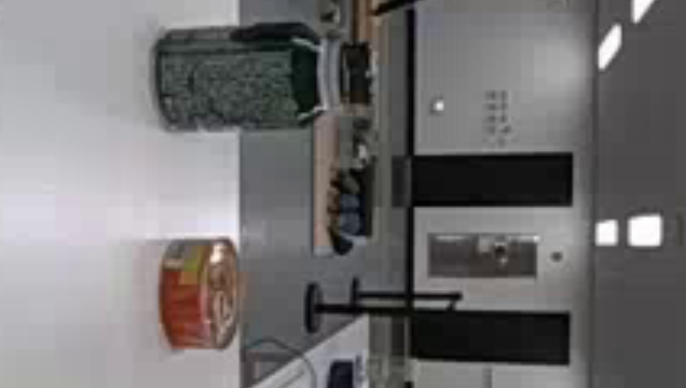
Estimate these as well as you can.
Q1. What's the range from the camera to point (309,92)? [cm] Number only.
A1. 42.1

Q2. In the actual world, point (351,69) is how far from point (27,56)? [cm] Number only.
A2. 19.4

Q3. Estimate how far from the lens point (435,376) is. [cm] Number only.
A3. 749.0

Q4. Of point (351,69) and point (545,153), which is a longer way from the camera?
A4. point (545,153)

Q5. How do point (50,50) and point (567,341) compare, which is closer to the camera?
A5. point (50,50)

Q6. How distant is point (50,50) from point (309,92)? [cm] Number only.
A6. 15.0

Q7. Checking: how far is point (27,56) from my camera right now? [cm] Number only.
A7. 30.5

